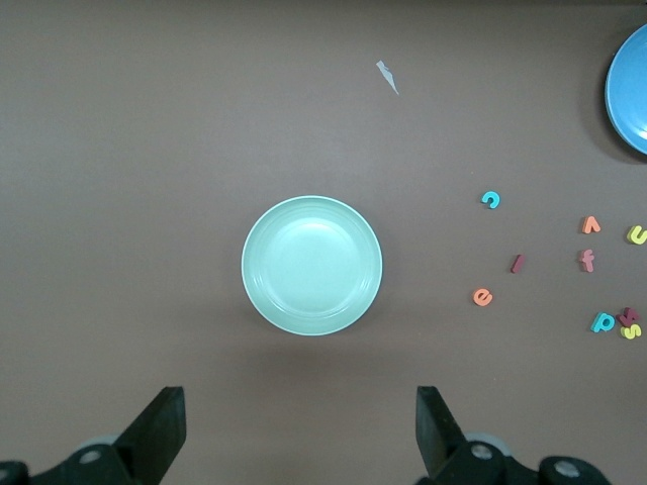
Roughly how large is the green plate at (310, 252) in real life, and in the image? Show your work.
Actual span ~ 19.5 cm
Opposite edges: (242, 265), (381, 265)
Apparent span = 381 - 242 = 139 px
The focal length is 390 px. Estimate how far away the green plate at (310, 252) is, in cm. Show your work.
Distance from the camera = focal length * actual span / apparent span = 390 * 19.5 / 139 = 54.7 cm
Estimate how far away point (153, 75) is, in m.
0.552
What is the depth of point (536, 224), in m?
0.573
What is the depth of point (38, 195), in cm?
56.3
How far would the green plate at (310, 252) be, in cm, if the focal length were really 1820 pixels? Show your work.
Distance from the camera = focal length * actual span / apparent span = 1820 * 19.5 / 139 = 255.3 cm
